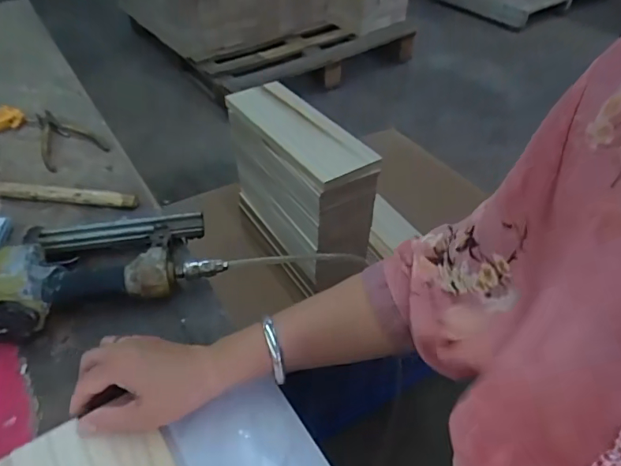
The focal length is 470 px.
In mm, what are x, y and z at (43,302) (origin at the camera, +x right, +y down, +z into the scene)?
(-274, 72, 481)

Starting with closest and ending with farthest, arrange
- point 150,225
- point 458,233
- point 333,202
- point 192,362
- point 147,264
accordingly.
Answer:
1. point 458,233
2. point 192,362
3. point 147,264
4. point 150,225
5. point 333,202

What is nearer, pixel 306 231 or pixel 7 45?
pixel 306 231

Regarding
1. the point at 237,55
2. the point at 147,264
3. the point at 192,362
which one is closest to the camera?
the point at 192,362

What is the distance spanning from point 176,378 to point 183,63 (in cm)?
213.6

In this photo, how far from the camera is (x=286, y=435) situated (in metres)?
0.413

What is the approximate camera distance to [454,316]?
34.1 cm

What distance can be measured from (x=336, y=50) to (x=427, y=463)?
1.915 m

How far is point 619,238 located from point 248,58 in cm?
228.3

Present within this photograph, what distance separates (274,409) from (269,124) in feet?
1.424

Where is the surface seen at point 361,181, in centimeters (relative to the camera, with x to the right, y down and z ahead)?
(7.1, -7.2, 66.4)

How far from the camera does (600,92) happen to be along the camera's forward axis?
20.2 centimetres

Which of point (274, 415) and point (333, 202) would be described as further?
point (333, 202)

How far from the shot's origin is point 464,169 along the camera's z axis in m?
1.894

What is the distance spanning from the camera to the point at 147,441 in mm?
400

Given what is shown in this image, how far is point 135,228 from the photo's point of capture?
58.3 cm

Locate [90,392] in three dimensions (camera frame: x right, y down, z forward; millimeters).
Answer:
(-192, 139, 407)

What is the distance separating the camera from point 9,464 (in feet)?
1.271

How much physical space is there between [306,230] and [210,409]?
34.8 cm

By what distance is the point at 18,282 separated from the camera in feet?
1.558

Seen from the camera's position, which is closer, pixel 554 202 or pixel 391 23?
pixel 554 202

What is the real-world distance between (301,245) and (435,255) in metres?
0.413

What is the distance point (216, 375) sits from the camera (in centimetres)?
40.5
